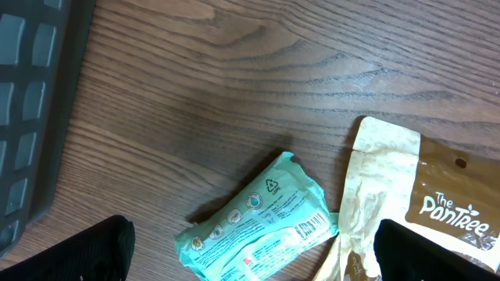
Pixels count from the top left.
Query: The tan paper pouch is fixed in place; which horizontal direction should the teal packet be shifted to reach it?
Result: Right.
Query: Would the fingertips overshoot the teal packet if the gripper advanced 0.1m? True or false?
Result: True.
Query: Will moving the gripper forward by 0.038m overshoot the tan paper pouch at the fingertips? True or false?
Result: False.
